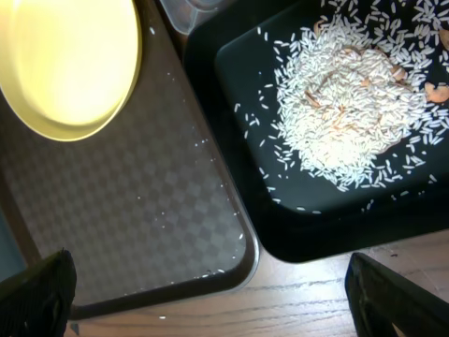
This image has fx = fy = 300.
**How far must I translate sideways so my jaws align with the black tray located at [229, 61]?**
Right 1.8 cm.

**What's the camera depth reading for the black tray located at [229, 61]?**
25.0 cm.

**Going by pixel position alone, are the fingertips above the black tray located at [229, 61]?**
No.

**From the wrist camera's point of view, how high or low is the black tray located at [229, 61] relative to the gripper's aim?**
Up 4.7 cm.

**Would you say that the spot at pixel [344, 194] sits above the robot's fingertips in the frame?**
Yes.

